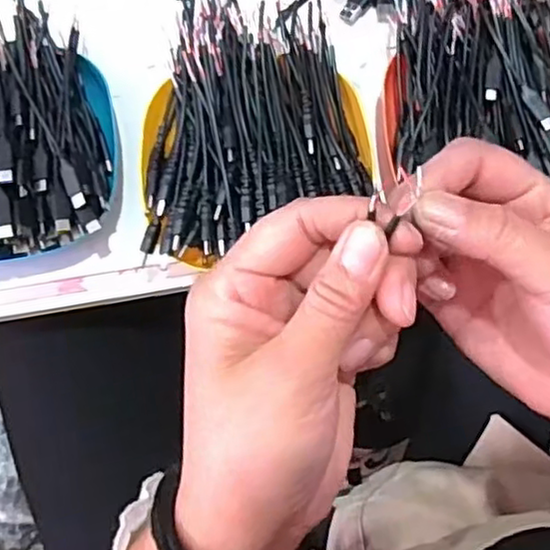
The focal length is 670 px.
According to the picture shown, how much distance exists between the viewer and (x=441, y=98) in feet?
1.28

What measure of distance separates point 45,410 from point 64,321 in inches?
2.50

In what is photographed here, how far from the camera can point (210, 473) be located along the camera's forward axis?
23.1cm

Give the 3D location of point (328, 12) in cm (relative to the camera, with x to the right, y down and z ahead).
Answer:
(3.9, -18.8, 45.8)

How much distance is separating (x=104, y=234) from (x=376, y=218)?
0.25 m

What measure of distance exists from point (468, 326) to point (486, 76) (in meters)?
0.18

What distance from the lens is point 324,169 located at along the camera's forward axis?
38.8 cm

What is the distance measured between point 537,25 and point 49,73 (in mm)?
307

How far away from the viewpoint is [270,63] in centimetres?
39.9

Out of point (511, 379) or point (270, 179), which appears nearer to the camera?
point (511, 379)

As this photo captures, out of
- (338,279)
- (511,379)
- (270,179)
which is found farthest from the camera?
(270,179)

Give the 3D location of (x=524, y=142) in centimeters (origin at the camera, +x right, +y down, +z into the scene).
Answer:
(14.2, -7.6, 36.7)

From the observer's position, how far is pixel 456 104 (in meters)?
0.39

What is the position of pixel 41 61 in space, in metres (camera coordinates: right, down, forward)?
(-0.145, -0.135, 0.416)

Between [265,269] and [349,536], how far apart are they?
0.25 metres

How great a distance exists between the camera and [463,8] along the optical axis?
1.320ft

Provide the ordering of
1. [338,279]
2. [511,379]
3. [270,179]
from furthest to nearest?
[270,179] > [511,379] > [338,279]

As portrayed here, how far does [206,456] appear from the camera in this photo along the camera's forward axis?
233 millimetres

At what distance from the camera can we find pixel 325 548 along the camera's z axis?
0.43 meters

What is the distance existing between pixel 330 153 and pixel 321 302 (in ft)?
0.61

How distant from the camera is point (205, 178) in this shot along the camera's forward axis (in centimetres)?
38.6
